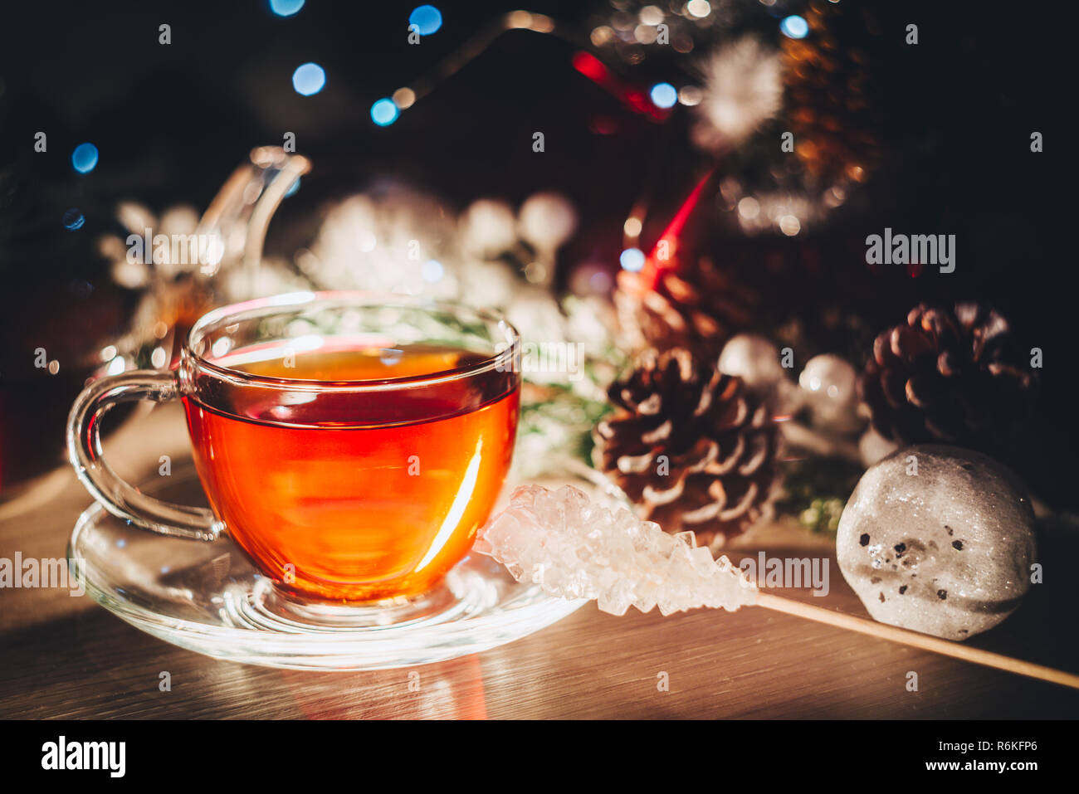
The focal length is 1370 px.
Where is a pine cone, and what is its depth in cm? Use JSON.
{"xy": [689, 445], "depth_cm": 41.9}
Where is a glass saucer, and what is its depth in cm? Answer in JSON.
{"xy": [270, 632], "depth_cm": 34.1}
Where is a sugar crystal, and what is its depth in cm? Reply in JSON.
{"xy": [607, 554], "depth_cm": 36.9}
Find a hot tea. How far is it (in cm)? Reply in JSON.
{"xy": [355, 460], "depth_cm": 35.3}
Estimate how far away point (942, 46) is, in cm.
42.8
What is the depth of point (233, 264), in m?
0.557
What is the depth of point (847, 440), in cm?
44.0
